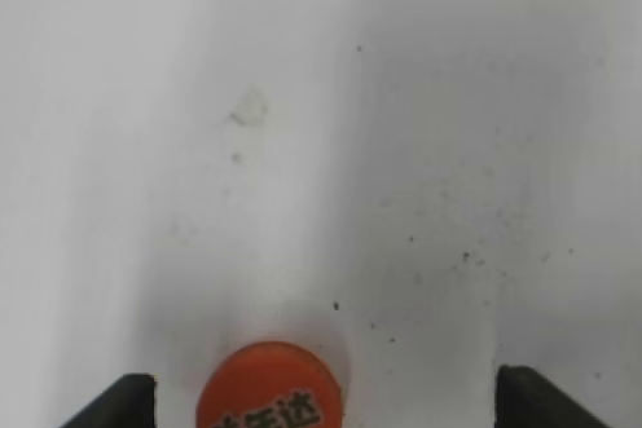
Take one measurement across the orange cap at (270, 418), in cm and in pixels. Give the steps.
Real size ≈ 2.8 cm
Opposite edges: (197, 418), (341, 418)
Size in the image = 341 - 197 = 144 px
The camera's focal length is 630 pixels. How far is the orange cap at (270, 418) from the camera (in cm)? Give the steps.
Depth = focal length × real size / size in the image = 630 × 2.8 / 144 = 12.2 cm
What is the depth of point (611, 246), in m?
0.136
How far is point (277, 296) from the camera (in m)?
0.139
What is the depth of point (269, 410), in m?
0.121
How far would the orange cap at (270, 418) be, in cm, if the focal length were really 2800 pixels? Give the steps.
Depth = focal length × real size / size in the image = 2800 × 2.8 / 144 = 54.4 cm
